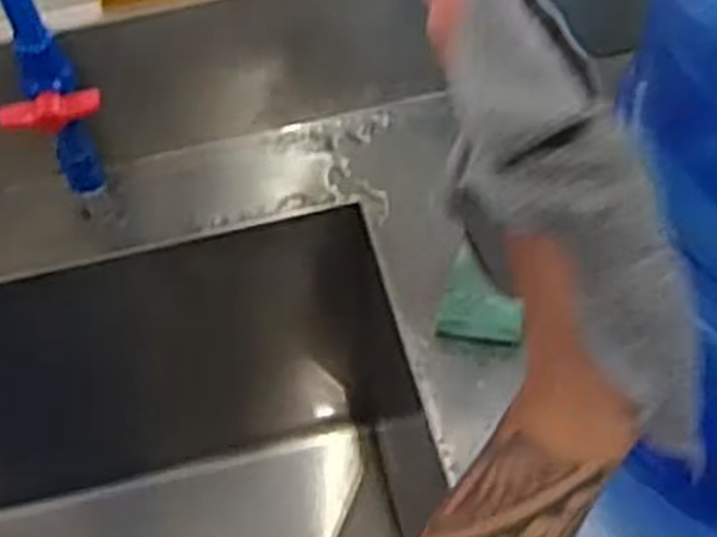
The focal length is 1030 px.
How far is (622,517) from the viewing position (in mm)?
630

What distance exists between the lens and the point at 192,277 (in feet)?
4.839

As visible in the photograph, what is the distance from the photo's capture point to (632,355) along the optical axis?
329mm

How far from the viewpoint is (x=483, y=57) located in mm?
335

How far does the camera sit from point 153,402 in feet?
4.785

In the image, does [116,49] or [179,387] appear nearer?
[116,49]

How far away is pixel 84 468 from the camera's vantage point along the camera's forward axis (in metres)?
1.391

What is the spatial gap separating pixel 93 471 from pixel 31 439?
0.114 metres

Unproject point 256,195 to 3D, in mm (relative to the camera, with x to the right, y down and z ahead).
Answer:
(-86, -62, 864)

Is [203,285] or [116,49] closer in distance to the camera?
[116,49]

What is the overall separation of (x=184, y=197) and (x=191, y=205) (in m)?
0.010

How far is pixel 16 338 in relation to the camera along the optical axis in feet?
4.259

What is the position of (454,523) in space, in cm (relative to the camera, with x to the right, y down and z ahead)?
(3.5, 9.3, 37.7)

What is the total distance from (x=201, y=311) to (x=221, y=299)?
3.6 cm

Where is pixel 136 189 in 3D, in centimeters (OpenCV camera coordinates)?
(-18.3, -6.5, 83.6)

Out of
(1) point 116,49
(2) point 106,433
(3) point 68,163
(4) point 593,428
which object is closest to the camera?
(4) point 593,428

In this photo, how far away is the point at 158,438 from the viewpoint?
1466mm

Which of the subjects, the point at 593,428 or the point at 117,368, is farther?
the point at 117,368

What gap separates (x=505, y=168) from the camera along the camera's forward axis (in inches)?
12.60

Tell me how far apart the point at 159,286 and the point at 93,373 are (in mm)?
154

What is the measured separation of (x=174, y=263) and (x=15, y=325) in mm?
255

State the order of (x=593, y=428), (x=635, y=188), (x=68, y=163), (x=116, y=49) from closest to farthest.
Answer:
(x=635, y=188) < (x=593, y=428) < (x=68, y=163) < (x=116, y=49)

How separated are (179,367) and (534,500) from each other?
1159mm
